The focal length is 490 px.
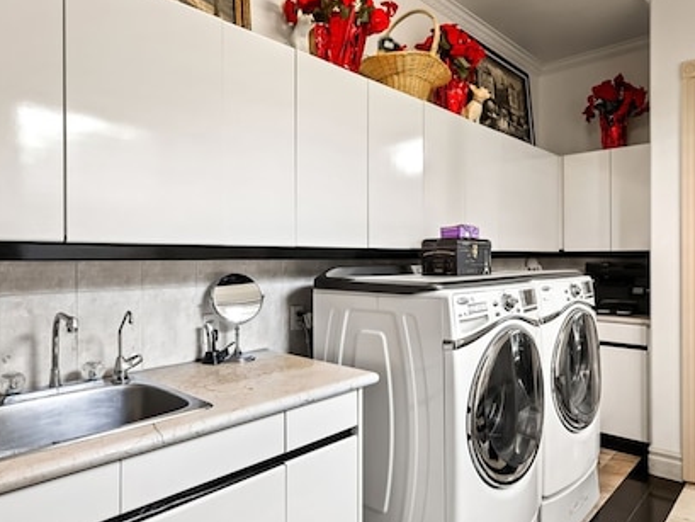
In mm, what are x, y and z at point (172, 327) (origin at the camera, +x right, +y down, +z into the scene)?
(-628, 243, 1857)

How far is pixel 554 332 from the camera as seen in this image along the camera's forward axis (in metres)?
2.09

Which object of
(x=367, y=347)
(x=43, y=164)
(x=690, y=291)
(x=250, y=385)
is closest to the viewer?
(x=43, y=164)

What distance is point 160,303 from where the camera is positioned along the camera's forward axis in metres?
1.83

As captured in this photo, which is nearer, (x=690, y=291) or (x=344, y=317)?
(x=344, y=317)

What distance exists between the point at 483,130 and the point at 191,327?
1836mm

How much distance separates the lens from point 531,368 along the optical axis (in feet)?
6.29

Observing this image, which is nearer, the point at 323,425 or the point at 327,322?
the point at 323,425

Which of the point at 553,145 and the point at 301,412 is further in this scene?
the point at 553,145

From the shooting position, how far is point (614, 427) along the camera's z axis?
9.80ft

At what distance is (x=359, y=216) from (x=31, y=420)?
1268mm

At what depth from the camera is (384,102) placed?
2.13 metres

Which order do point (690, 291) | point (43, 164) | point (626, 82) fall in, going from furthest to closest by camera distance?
point (626, 82)
point (690, 291)
point (43, 164)

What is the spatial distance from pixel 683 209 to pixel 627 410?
128 centimetres

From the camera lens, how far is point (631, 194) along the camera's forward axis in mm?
3054

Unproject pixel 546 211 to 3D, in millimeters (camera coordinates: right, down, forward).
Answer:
(1373, -339, 3249)

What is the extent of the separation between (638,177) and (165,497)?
10.4 ft

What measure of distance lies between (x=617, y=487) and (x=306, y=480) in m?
2.06

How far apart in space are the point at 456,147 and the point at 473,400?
139 cm

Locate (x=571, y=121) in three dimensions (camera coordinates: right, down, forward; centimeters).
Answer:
(181, -112, 379)

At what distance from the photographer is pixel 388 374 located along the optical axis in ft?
5.80

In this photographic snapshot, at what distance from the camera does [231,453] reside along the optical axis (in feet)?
4.19

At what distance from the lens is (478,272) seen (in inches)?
86.0
